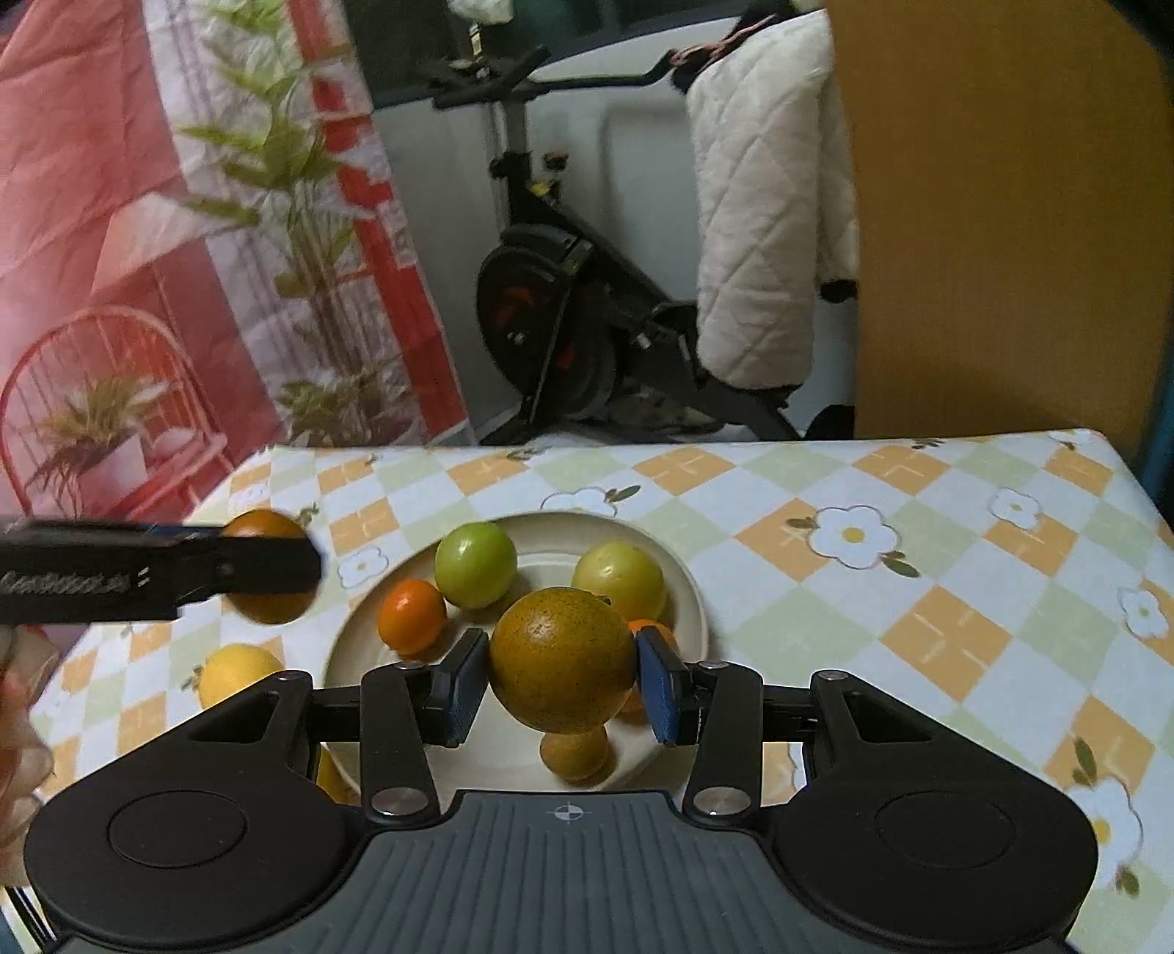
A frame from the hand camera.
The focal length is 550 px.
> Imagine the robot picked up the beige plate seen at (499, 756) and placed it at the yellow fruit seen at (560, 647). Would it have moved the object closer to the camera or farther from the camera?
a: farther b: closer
b
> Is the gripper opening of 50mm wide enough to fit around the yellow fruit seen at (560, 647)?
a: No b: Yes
b
